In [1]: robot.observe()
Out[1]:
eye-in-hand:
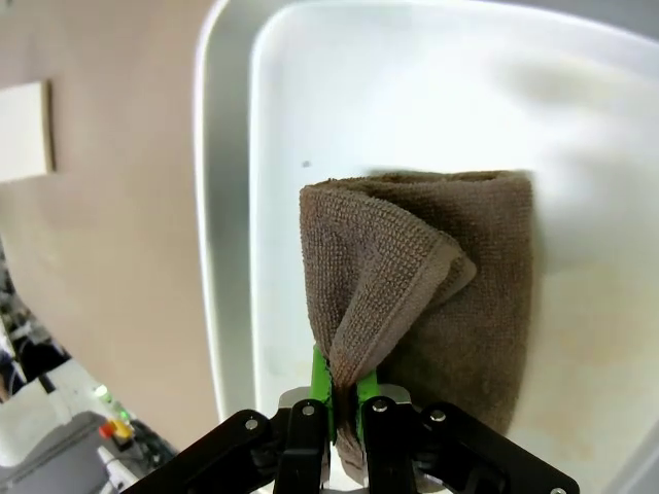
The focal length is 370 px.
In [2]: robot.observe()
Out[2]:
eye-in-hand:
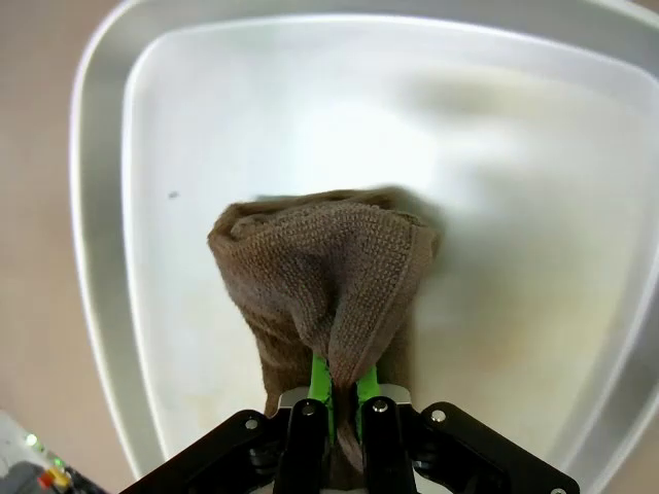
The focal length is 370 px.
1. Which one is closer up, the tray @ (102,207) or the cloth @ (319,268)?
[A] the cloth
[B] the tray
[A]
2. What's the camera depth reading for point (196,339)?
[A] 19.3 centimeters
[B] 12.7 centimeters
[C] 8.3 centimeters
[A]
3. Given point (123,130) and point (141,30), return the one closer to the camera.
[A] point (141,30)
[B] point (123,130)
[A]
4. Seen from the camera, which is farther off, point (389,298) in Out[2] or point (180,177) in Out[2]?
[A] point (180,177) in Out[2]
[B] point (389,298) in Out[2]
[A]
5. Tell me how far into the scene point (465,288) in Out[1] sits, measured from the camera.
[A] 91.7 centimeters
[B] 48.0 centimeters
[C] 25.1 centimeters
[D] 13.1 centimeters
[D]
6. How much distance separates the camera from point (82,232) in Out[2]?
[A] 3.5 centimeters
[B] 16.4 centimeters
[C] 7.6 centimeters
[B]
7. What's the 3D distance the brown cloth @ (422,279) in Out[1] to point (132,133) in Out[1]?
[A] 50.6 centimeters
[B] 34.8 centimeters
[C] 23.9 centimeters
[C]
